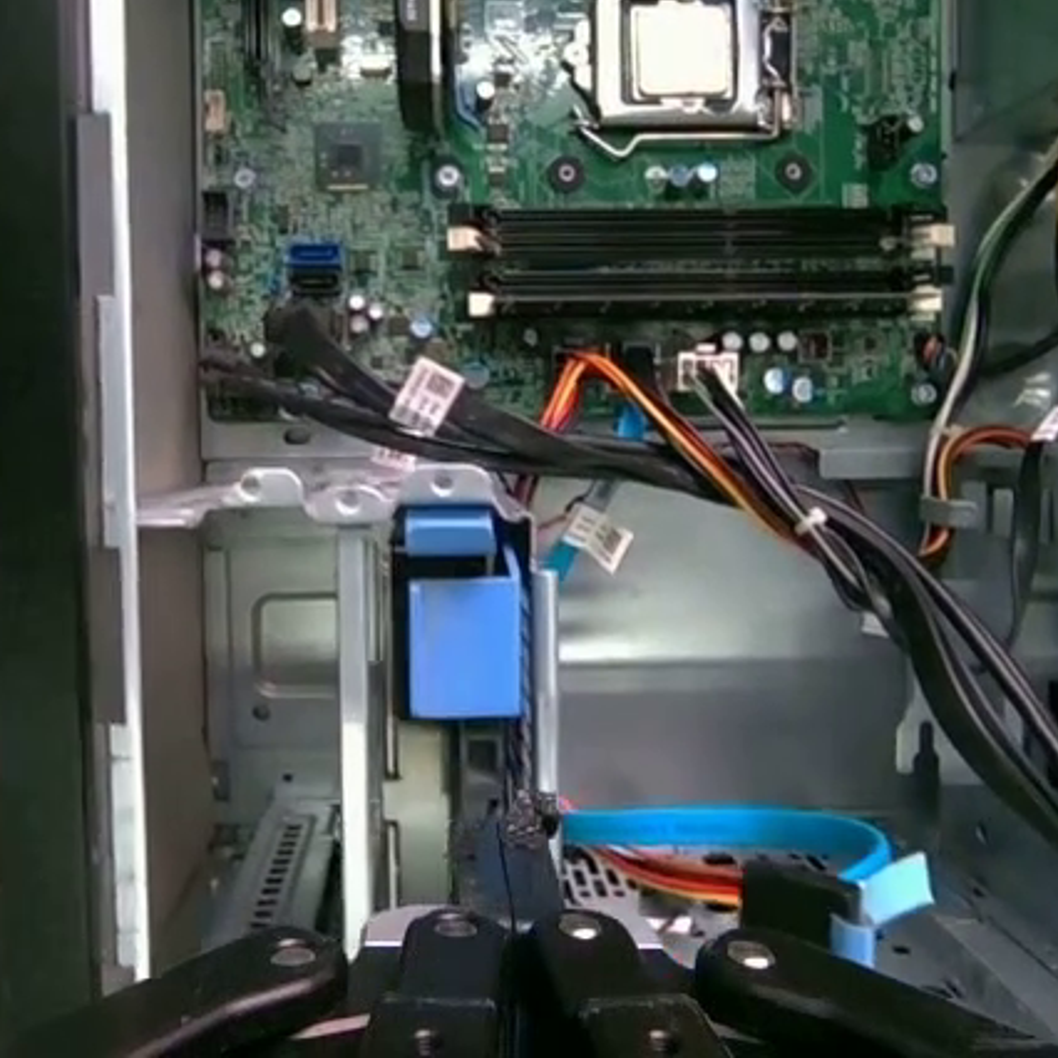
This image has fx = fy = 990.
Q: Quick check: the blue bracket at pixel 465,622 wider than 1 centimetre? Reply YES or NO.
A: YES.
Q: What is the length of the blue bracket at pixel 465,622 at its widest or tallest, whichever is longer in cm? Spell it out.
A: Four centimetres.
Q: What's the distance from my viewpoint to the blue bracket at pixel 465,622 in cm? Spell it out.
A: Nineteen centimetres.
